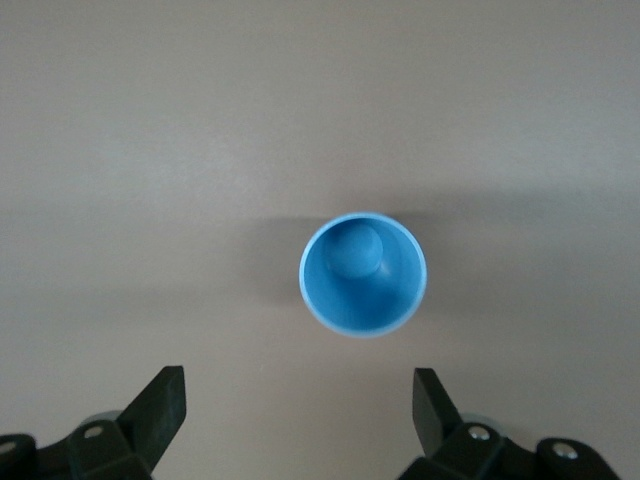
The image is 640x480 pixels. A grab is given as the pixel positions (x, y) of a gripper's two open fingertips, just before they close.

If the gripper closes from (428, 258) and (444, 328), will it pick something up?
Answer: No

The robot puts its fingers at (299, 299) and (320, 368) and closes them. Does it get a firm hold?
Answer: No

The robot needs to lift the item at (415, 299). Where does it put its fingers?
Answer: [[303, 304], [428, 289]]

